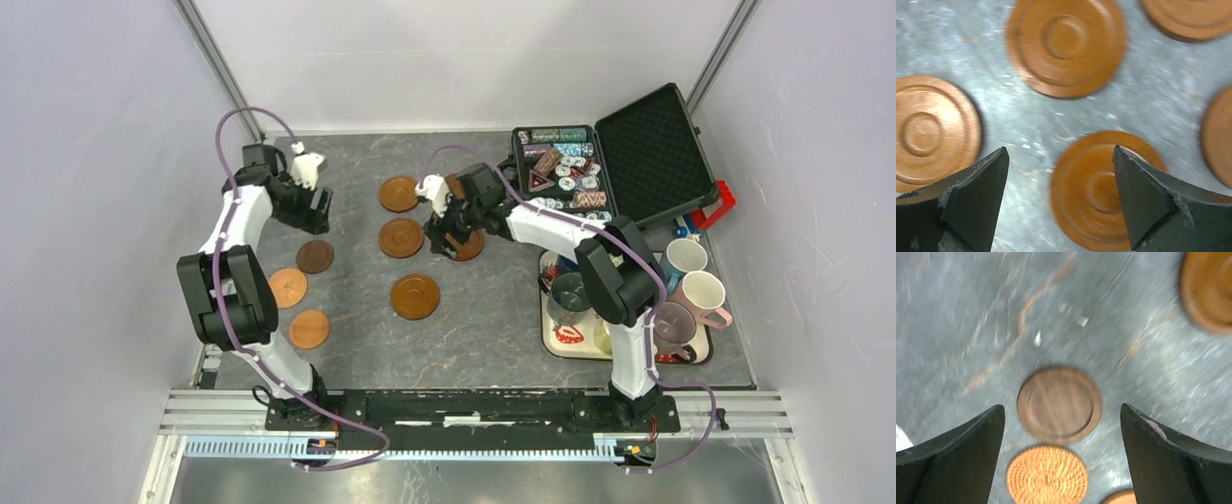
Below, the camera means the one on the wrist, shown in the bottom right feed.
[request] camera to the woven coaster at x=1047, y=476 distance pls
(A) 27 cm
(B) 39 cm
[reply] (A) 27 cm
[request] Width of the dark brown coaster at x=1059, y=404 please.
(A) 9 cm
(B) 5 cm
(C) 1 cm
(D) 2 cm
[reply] (A) 9 cm
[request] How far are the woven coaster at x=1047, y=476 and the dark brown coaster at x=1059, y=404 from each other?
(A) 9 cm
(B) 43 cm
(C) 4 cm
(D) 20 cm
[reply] (A) 9 cm
